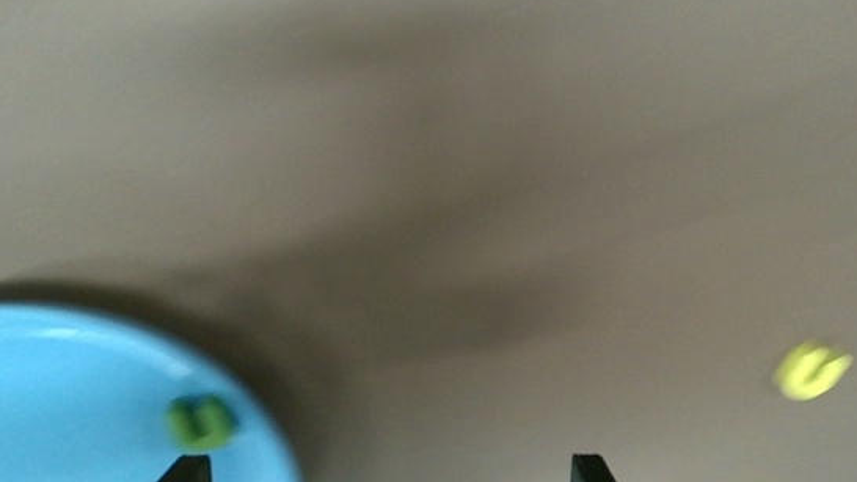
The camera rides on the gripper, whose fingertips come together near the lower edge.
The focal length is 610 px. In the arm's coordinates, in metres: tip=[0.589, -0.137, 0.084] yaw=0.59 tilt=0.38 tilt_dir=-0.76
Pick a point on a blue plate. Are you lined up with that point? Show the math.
Blue plate: at (47, 438)
Spot straight below the gripper: (385, 287)
Error right in the image ≈ -0.146 m
Error up in the image ≈ -0.058 m
Image right, in the arm's axes = (cos(yaw), sin(yaw)) = (cos(0.59), sin(0.59)) = (0.831, 0.556)
Image up, in the arm's axes = (-sin(yaw), cos(yaw)) = (-0.556, 0.831)
Move = error right × image right + error up × image up = -0.146 × (0.831, 0.556) + (-0.058) × (-0.556, 0.831) = (-0.089, -0.129) m
Goal = tip + move = (0.589, -0.137) + (-0.089, -0.129) = (0.500, -0.266) m
Distance to move = √((-0.089)² + (-0.129)²) = 0.157 m
Lined up (within 0.02 m)? 0.157 ≥ 0.02, so no
